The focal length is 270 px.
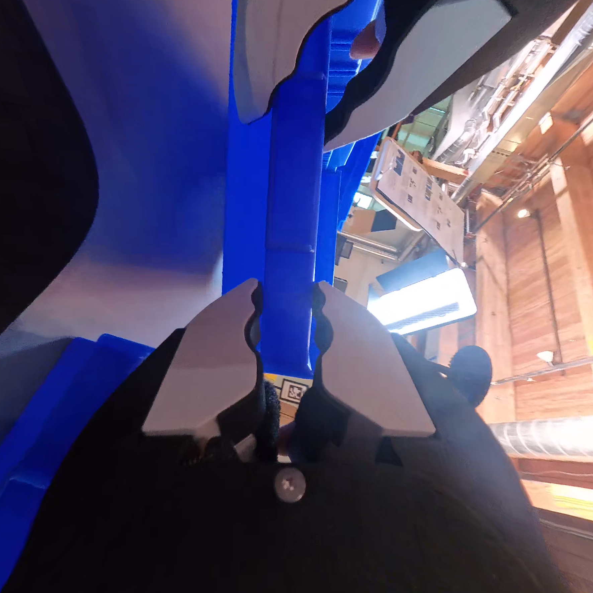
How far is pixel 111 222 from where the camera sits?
148 mm

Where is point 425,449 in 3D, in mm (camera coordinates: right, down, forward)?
(29, 34, 61)

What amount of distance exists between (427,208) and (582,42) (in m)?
3.993

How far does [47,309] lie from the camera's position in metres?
0.129

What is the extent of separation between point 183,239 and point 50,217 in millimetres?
133

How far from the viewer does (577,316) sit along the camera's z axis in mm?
2798

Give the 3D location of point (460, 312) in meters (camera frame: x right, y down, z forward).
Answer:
(0.435, 0.043, 0.730)

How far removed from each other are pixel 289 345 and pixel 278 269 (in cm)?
3.9

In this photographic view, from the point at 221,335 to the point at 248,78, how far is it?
10.3 centimetres

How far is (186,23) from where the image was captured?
0.152 metres

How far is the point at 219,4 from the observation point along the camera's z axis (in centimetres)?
17.1

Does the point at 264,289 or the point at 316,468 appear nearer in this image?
the point at 316,468

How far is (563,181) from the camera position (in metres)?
3.108

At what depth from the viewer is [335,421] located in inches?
2.73

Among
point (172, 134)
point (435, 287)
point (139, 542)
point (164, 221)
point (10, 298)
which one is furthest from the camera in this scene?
point (435, 287)

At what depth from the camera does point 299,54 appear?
100 millimetres

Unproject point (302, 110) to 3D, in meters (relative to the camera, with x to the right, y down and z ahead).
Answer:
(0.003, -0.084, 0.122)

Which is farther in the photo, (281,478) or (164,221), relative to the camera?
(164,221)

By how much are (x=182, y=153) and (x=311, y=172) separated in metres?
0.117

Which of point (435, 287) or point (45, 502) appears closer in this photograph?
point (45, 502)

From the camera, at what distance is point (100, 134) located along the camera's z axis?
0.125 meters

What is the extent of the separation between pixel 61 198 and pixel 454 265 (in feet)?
3.547

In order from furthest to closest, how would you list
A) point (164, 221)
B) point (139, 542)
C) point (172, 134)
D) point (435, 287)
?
point (435, 287) > point (164, 221) > point (172, 134) > point (139, 542)
